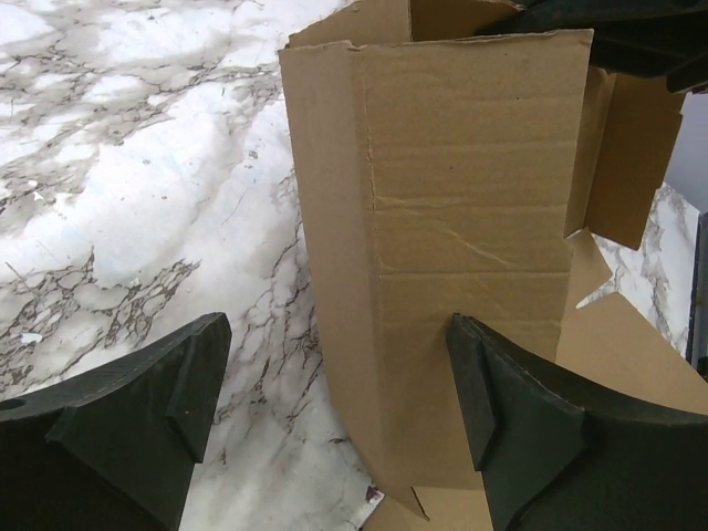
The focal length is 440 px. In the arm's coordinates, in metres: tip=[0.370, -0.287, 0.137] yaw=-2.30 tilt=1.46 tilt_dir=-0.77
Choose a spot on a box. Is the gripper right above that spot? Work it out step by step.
Box: pixel (462, 160)
Spot straight below the gripper: (265, 413)
Offset right in the image ≈ 0.017 m
Offset up in the image ≈ 0.030 m
Image right, in the arm's axes = (cos(yaw), sin(yaw)) = (cos(-2.30), sin(-2.30)) = (-0.666, -0.746)
Image up, in the arm's axes = (-sin(yaw), cos(yaw)) = (0.746, -0.666)
Move = offset right × image right + offset up × image up = 0.017 × (-0.666, -0.746) + 0.030 × (0.746, -0.666) = (0.011, -0.033) m
Goal = tip + move = (0.370, -0.287) + (0.011, -0.033) = (0.381, -0.320) m
Length of the move = √(0.011² + (-0.033)²) = 0.035 m
Lined up (within 0.02 m)? 0.035 ≥ 0.02, so no
